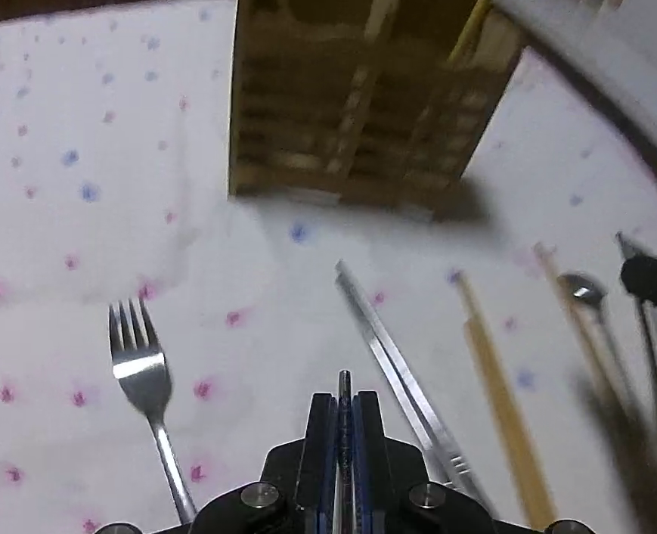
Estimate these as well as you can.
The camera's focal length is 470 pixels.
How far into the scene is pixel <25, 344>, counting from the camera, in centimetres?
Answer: 19.0 cm.
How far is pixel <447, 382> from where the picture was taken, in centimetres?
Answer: 22.6 cm.
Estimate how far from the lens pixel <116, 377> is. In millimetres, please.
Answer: 192 mm.
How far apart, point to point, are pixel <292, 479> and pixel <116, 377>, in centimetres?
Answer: 14.3 cm.
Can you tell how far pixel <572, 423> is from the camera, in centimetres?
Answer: 22.2 cm.
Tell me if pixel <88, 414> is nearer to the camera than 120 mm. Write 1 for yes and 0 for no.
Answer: 0
